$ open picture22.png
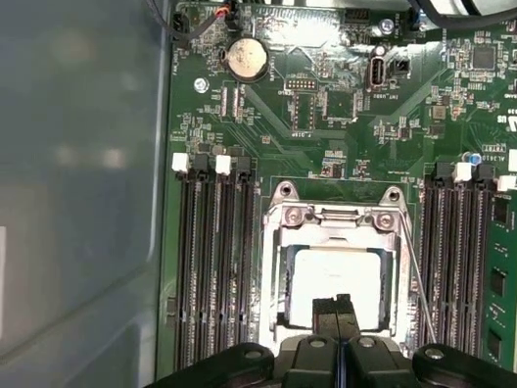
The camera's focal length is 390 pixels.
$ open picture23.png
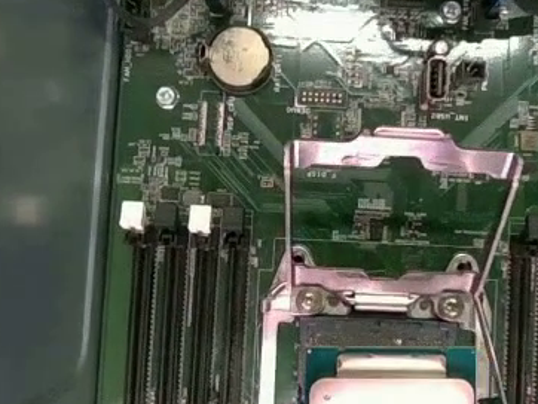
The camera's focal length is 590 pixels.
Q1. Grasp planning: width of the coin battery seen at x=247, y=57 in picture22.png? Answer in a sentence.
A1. From the image, the width of the coin battery seen at x=247, y=57 in picture22.png is estimated at 0.020 meters.

